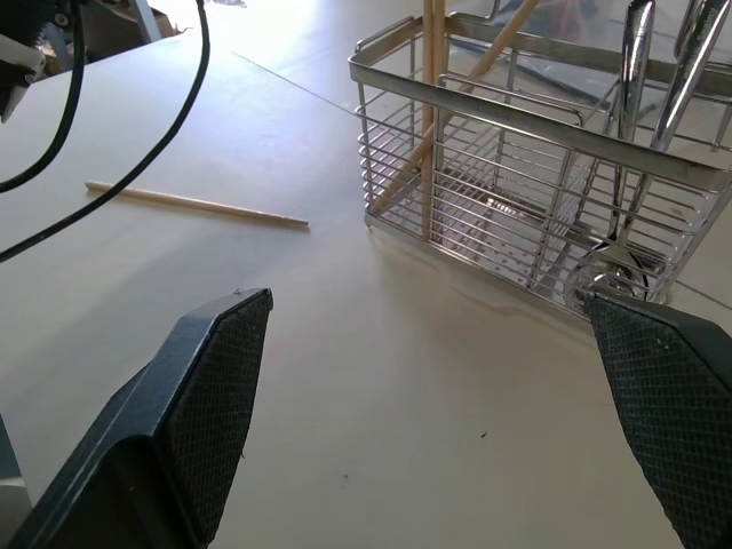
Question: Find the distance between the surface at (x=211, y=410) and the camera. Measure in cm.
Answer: 7 cm

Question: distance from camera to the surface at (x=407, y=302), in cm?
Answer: 32 cm

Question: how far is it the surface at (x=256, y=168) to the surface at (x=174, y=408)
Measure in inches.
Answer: 16 in

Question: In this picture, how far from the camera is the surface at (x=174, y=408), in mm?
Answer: 59 mm

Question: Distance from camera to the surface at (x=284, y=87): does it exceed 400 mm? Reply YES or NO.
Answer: YES

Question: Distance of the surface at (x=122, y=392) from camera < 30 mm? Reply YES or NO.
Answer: NO

